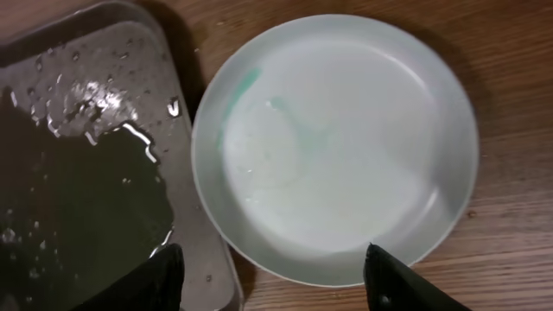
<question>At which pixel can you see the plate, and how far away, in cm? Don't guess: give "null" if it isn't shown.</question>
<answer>[346, 155], 20.9 cm</answer>
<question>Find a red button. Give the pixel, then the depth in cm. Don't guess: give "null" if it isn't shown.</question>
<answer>null</answer>
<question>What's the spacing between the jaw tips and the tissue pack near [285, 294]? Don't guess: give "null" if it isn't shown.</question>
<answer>null</answer>
